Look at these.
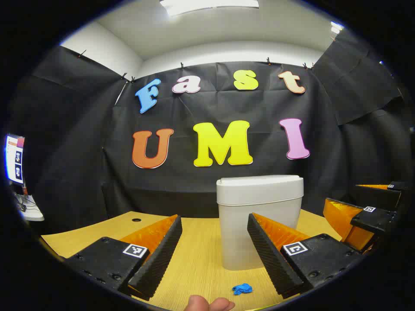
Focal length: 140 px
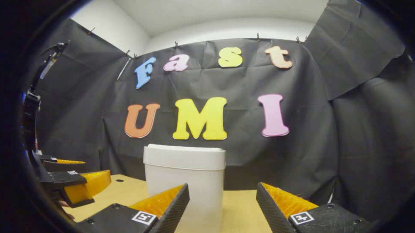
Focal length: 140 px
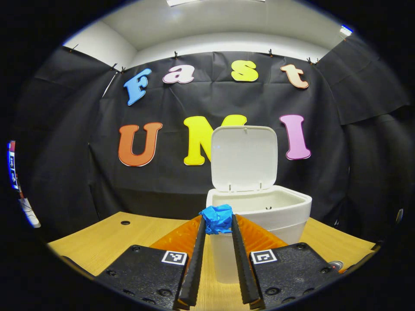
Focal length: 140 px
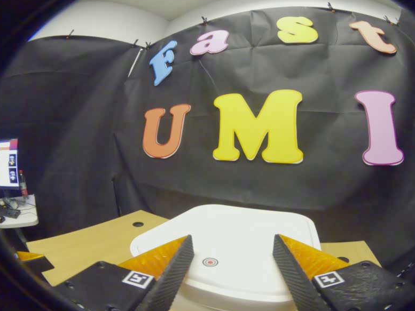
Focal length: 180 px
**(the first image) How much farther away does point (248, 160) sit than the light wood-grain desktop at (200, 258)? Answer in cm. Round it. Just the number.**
52

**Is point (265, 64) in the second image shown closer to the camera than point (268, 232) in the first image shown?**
No

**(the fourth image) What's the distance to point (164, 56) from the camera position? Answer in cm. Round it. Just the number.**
90

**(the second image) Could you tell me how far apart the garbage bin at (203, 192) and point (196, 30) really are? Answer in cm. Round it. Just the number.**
233

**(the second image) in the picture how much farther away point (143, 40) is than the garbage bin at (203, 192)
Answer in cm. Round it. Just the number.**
163

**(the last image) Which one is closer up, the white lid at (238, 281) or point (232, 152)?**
white lid at (238, 281)

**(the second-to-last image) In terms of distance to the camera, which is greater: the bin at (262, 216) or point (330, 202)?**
point (330, 202)

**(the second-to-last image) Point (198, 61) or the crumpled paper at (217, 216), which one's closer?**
crumpled paper at (217, 216)

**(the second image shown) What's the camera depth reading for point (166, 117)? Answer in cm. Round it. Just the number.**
92

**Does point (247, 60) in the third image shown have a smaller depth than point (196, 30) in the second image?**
Yes

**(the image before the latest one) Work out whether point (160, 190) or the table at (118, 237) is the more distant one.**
point (160, 190)

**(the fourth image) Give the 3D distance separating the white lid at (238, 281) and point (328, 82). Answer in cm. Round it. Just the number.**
69

